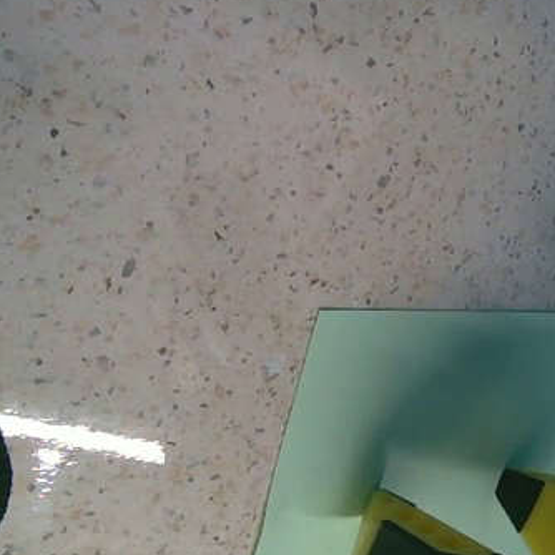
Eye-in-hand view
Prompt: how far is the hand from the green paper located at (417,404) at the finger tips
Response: 175 millimetres.

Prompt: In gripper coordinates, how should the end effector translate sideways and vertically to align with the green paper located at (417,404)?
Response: Right by 41 millimetres, then down by 112 millimetres.

